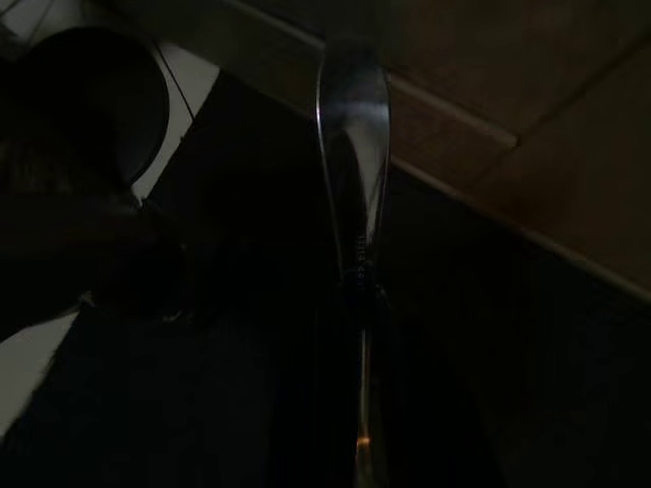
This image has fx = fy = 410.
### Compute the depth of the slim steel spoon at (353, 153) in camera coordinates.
3.8 inches

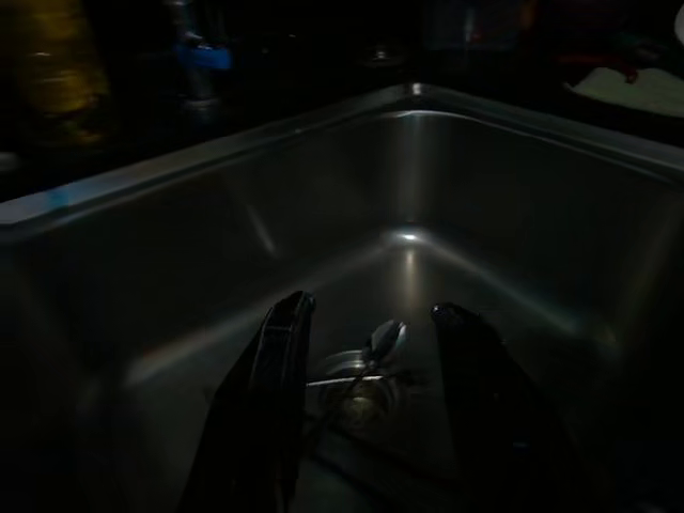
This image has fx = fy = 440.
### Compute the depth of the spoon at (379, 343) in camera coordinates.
18.8 inches

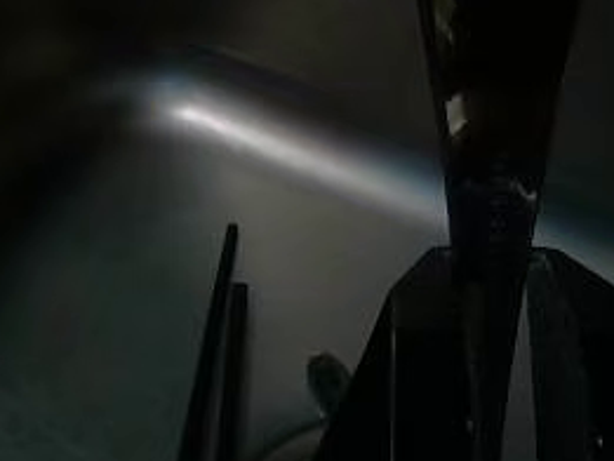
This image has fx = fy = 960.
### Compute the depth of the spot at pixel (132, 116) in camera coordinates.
16.8 inches

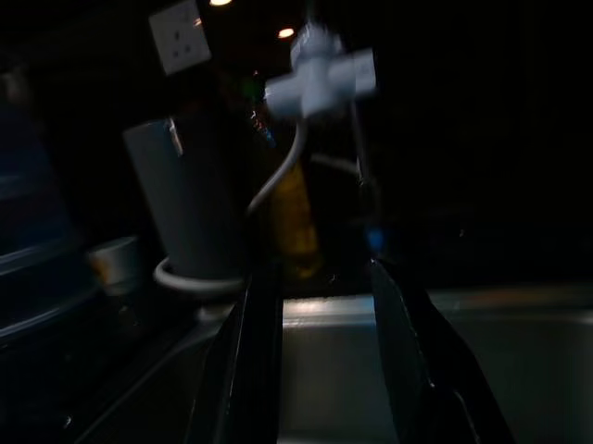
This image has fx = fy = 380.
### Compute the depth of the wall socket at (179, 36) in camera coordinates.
20.4 inches

